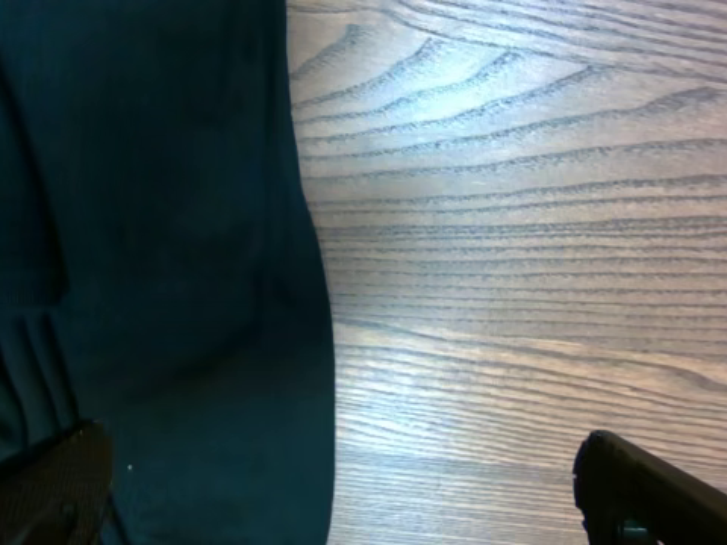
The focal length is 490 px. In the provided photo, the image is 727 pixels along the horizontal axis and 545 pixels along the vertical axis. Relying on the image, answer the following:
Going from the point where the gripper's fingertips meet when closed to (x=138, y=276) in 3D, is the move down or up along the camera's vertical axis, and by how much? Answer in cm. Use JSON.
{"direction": "up", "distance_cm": 3.3}

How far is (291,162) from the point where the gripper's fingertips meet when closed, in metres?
0.13

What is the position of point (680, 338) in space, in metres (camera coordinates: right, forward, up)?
(0.152, 0.239, -0.032)

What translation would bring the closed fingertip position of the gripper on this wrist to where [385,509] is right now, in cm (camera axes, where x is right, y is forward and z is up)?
(1.6, 16.9, -9.3)

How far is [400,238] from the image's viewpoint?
0.21m

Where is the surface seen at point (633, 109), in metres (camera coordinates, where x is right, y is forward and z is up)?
(0.110, 0.202, 0.066)

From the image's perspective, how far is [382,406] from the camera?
0.24 metres

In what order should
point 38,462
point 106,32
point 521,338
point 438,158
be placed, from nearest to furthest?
1. point 38,462
2. point 106,32
3. point 438,158
4. point 521,338

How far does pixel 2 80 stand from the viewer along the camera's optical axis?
0.17 meters

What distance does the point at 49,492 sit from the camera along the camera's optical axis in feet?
0.24

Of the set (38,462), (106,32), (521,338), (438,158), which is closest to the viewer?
(38,462)

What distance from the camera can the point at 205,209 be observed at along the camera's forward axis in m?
0.19

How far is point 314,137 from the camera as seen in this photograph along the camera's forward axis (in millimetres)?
198

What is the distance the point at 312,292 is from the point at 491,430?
11.7cm

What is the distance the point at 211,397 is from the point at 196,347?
0.086ft

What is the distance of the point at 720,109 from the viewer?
0.20 metres

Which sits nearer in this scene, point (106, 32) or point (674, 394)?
point (106, 32)

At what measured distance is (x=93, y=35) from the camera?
169 mm

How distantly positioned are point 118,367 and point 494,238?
6.81 inches

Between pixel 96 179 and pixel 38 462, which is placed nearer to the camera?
pixel 38 462

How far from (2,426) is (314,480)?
14.4 centimetres

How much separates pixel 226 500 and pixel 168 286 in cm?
11.4

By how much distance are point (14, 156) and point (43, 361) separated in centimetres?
8.6

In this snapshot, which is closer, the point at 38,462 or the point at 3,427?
the point at 38,462

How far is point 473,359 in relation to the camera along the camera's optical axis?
0.24m

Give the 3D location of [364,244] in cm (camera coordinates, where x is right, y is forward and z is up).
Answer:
(0.0, 21.4, 1.2)

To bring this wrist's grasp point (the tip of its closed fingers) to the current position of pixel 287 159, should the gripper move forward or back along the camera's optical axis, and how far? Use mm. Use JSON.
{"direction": "forward", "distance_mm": 101}
